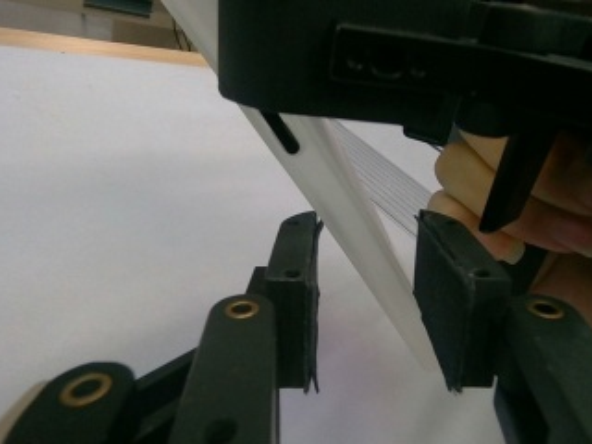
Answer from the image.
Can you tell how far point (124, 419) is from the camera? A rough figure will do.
7 cm.
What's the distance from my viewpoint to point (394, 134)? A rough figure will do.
51 cm.
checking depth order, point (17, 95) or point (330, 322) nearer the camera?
Point (330, 322).
